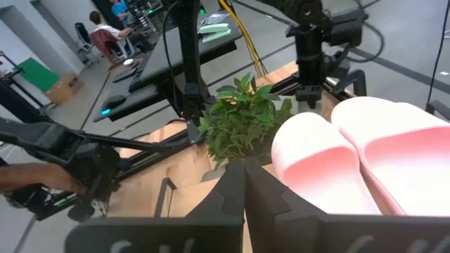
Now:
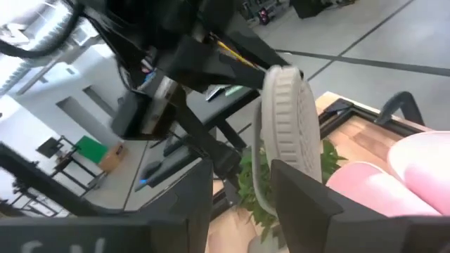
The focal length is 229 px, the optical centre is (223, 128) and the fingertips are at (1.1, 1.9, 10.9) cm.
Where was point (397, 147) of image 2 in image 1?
[337, 108]
